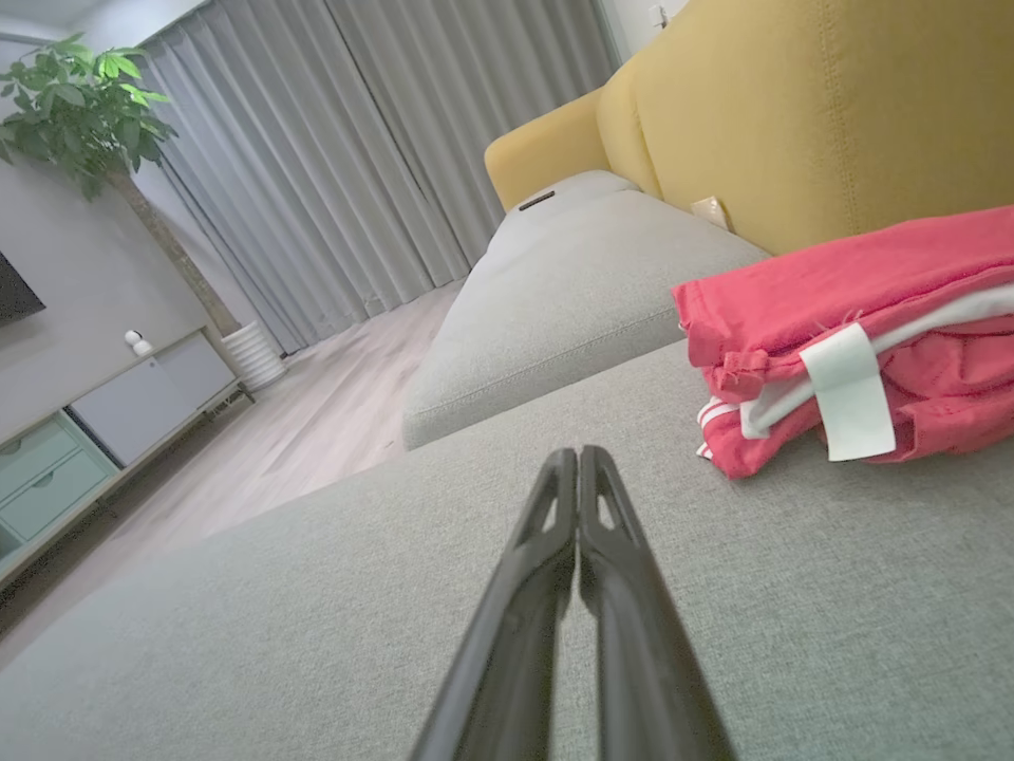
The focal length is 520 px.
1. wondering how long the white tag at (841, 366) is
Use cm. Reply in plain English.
Judging from the image, the white tag at (841, 366) is about 5.1 cm long.
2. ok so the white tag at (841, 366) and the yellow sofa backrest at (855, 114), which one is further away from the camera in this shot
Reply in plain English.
When the white tag at (841, 366) and the yellow sofa backrest at (855, 114) are compared by camera distance, the farther is the yellow sofa backrest.
